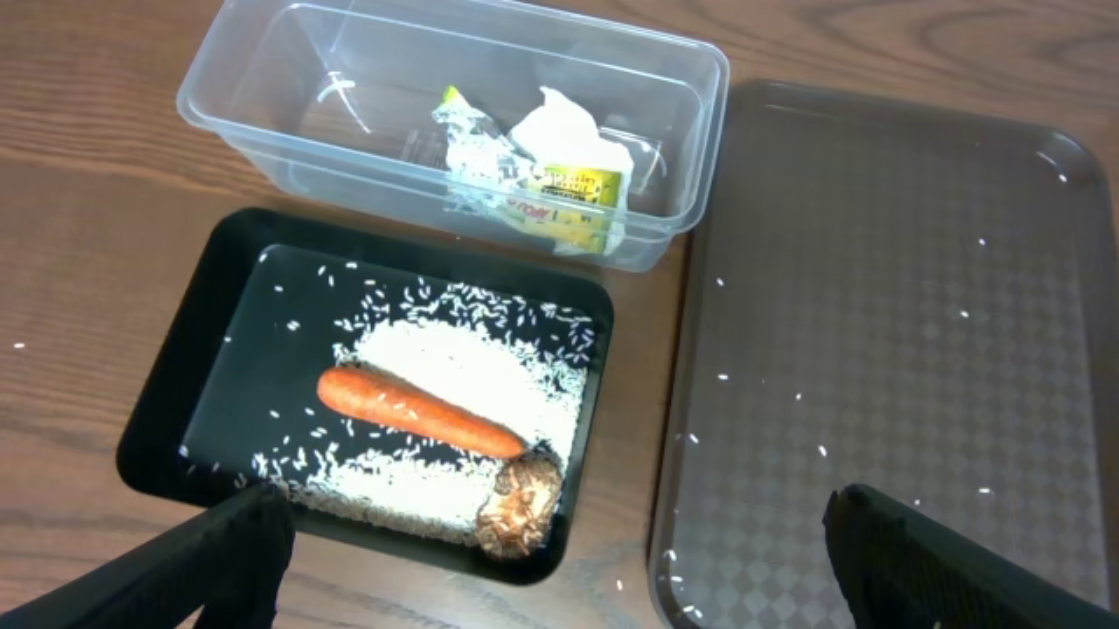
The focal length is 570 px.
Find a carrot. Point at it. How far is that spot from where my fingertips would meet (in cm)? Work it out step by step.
Where the fingertips would meet: pixel (557, 516), depth ≈ 9.5 cm
Carrot: pixel (371, 395), depth ≈ 35.2 cm
Ahead = object depth - fingertip depth = 35.2 - 9.5 = 25.7 cm
Right of the fingertips ≈ -11.8 cm
Down from the fingertips ≈ 1.6 cm
Straight-line distance = √(ahead² + right² + down²) = √(25.7² + (-11.8)² + 1.6²) = 28.3 cm
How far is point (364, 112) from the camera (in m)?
0.45
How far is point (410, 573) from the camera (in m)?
0.35
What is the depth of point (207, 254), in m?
0.37
